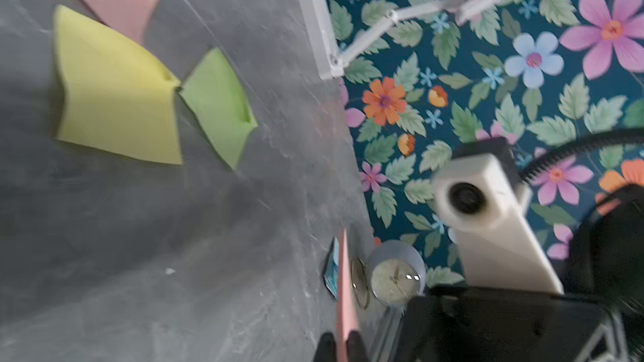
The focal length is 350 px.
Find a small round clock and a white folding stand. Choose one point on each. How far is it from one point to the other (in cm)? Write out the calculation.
Small round clock: at (396, 269), depth ≈ 49.9 cm
White folding stand: at (330, 59), depth ≈ 55.3 cm
Offset in the image plane ≈ 31.0 cm
Depth offset = 55.3 − 49.9 = 5.4 cm
Distance = √(offset in the image plane² + depth offset²) = √(31.0² + 5.4²) = 31.5 cm
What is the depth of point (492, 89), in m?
0.632
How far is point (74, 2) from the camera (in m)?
0.197
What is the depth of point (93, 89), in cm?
19.3
